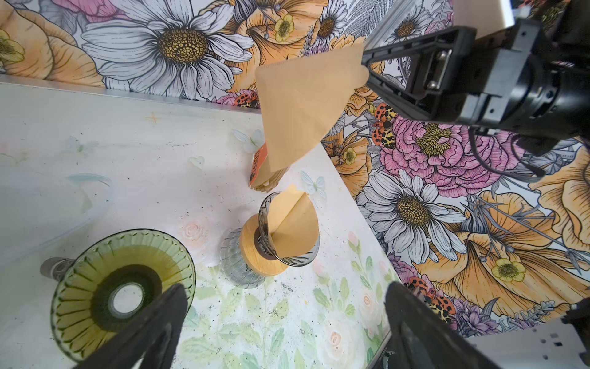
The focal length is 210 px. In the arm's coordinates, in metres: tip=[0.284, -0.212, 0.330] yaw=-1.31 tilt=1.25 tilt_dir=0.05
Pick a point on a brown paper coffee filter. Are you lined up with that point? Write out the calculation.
Brown paper coffee filter: at (293, 228)
Spot straight below the gripper: (167, 350)
Offset right in the image ~ 0.119 m
Offset up in the image ~ 0.142 m
Image right, in the arm's axes = (cos(yaw), sin(yaw)) = (cos(-1.31), sin(-1.31)) = (0.258, -0.966)
Image up, in the arm's axes = (-sin(yaw), cos(yaw)) = (0.966, 0.258)
Move = offset right * image right + offset up * image up = 0.119 * (0.258, -0.966) + 0.142 * (0.966, 0.258) = (0.168, -0.078) m
Target = tip + move = (0.284, -0.212) + (0.168, -0.078) = (0.452, -0.290) m
Length of the move = sqrt(0.168**2 + (-0.078)**2) = 0.185 m
Lined up (within 0.02 m)? 0.185 >= 0.02, so no
